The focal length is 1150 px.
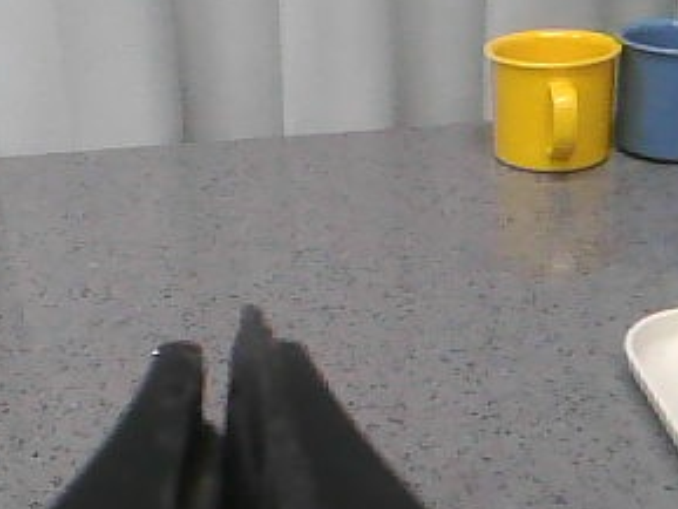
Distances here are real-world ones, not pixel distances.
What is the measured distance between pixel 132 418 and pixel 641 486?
1.124 ft

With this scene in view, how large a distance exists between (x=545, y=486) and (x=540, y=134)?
0.298 metres

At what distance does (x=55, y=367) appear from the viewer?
504 millimetres

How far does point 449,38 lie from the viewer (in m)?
0.761

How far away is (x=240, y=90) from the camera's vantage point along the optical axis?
765 mm

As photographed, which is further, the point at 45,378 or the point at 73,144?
the point at 73,144

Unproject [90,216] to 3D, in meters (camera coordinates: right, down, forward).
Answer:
(-0.145, -0.021, 0.662)

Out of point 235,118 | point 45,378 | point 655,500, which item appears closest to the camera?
point 655,500

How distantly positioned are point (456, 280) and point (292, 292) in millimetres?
80

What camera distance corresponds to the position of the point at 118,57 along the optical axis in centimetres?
73.6

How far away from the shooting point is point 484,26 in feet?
2.467

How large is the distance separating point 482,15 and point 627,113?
0.119 metres

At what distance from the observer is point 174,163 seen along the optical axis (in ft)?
2.422

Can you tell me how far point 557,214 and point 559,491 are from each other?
247 mm

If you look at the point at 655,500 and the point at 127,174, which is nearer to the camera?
the point at 655,500

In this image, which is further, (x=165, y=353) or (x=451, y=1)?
(x=451, y=1)

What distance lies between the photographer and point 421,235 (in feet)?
2.024

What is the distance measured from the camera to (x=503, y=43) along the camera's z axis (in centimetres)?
70.2

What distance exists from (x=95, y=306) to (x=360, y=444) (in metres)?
0.473

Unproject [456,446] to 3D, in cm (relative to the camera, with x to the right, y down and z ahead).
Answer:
(4.3, 7.1, 44.0)

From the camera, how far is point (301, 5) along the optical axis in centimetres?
73.3

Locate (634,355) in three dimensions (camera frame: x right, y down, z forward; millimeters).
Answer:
(115, 39, 472)

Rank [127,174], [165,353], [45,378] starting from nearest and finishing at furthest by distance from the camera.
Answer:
[165,353] < [45,378] < [127,174]
